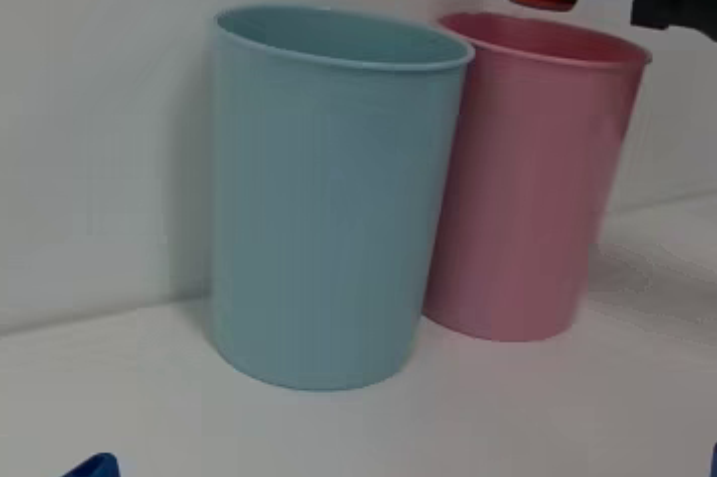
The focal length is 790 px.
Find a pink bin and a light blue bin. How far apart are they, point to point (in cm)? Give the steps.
Pink bin: at (538, 137), depth ≈ 50.9 cm
Light blue bin: at (331, 166), depth ≈ 42.4 cm
Gap across the image ≈ 12.6 cm
Depth gap = 50.9 − 42.4 = 8.5 cm
Straight-line distance = √(gap across the image² + depth gap²) = √(12.6² + 8.5²) = 15.2 cm
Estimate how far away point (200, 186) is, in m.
0.56
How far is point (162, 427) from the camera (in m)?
0.44
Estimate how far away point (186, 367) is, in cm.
49.6
